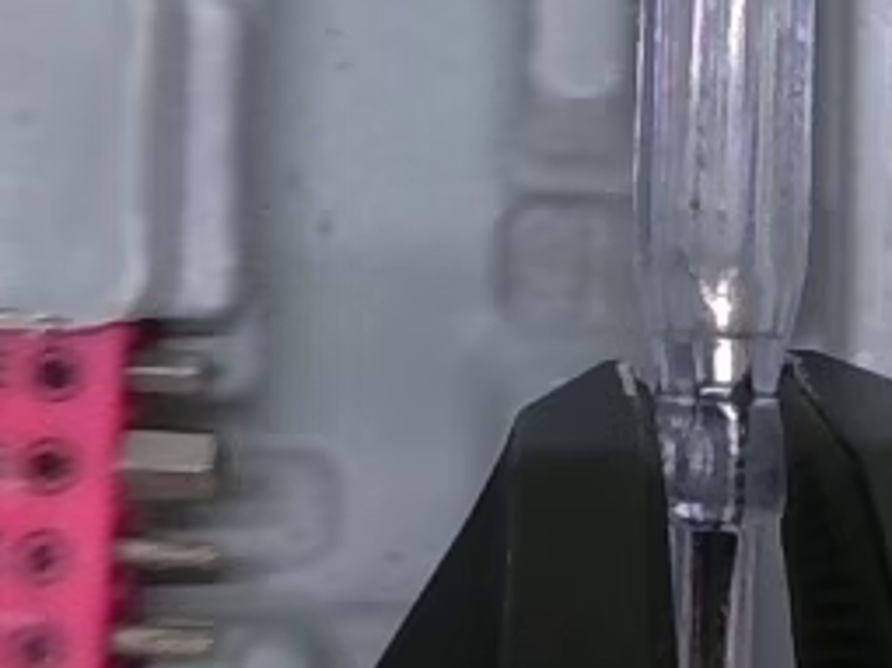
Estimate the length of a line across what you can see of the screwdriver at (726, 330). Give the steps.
True span ≈ 1.1 cm
Opposite edges: (648, 328), (788, 332)
Apparent span = √((788 - 648)² + (332 - 328)²) = 140 px
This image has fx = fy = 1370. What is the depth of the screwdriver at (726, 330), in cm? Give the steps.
Depth = focal length × true span / apparent span = 1370 × 1.1 / 140 = 10.8 cm
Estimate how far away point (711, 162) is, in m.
0.102
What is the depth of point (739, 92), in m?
0.102
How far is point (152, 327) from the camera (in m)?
0.119
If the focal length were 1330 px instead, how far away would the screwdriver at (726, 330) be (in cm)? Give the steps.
Depth = focal length × true span / apparent span = 1330 × 1.1 / 140 = 10.5 cm
